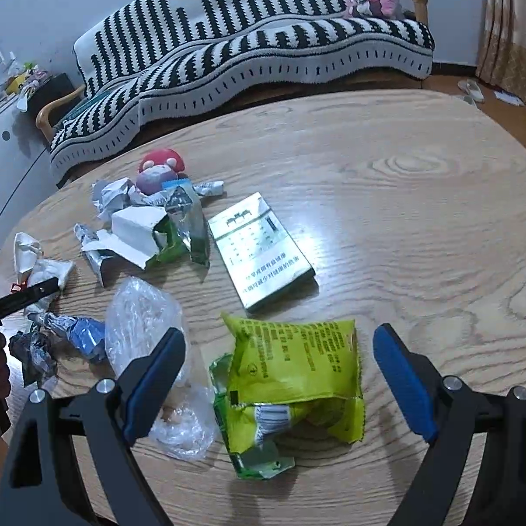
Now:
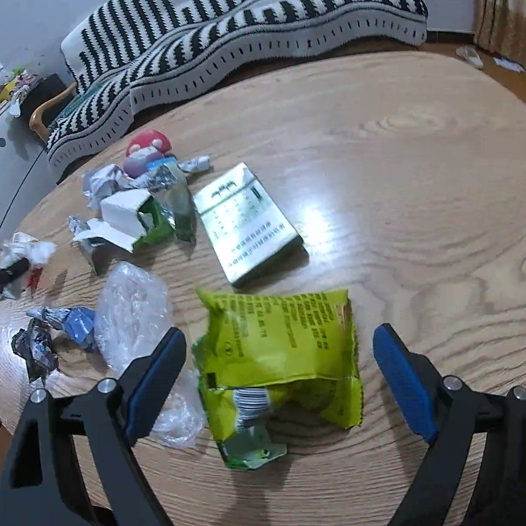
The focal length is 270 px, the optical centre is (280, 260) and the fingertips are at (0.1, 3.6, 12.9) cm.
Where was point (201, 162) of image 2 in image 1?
[216, 187]
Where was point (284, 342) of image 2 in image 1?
[304, 365]
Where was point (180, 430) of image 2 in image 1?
[191, 443]
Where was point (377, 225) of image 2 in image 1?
[382, 262]
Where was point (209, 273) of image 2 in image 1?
[222, 296]
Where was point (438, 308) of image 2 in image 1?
[433, 338]
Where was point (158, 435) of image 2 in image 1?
[167, 448]
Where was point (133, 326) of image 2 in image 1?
[145, 342]
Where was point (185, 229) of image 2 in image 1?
[200, 252]
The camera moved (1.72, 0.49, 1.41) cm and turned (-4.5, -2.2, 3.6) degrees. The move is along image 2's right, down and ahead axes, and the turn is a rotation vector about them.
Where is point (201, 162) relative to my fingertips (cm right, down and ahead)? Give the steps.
In image 1: (216, 187)
Lens distortion: too large to triangulate
Estimated depth ~ 25.1 cm
Right of the camera ~ -7.9 cm
Down from the camera ~ -9.8 cm
Offset = (right, down, depth) - fingertips = (-7.9, -9.8, 25.1) - (0.1, 3.6, 12.9) = (-8.0, -13.4, 12.2) cm
Between the fingers? no
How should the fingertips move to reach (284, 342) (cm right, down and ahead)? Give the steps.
In image 1: (304, 365)
Lens distortion: small
Corrected for the turn = (304, 365) rotated by (4.5, 2.2, -3.6) degrees = (319, 340)
Shift in x = 319 - 284 = 35 px
Pixels from centre = 319 - 280 = 39 px
Depth = (focal length * move right - pixels from centre * move ahead) / shift = (270 * 1.72 - 39 * 1.41) / 35 = (464.4 - 54.99) / 35 = 409.41 / 35 = 11.7 cm
Right of the camera = (x - centre x) * depth / focal length = (284 - 280) * 11.7 / 270 = 0.2 cm
Down from the camera = (y - centre y) * depth / focal length = (342 - 260) * 11.7 / 270 = 3.6 cm
Offset = (right, down, depth) - fingertips = (0.2, 3.6, 11.7) - (0.1, 3.6, 12.9) = (0.1, 0.0, -1.2) cm
Between the fingers? yes
